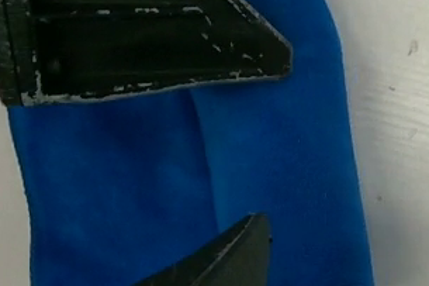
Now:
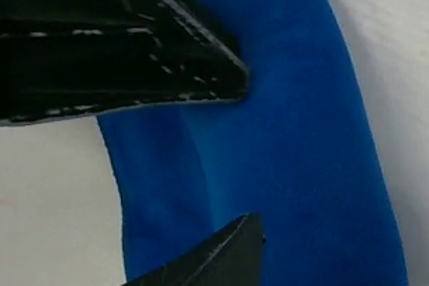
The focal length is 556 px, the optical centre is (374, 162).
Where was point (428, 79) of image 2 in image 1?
hidden
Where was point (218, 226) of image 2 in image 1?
on the gripper
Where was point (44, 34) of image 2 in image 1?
moved
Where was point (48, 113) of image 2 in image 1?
moved
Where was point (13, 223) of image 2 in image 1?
out of view
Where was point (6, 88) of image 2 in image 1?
moved
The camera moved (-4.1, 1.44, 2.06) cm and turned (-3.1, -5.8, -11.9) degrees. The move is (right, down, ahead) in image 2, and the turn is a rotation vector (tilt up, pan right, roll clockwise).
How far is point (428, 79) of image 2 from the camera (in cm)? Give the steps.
In image 1: hidden, so can't triangulate
Estimated depth ≈ 23.1 cm
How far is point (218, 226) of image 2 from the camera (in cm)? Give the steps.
In image 1: it moves with the camera, so can't triangulate
Estimated depth ≈ 19.4 cm
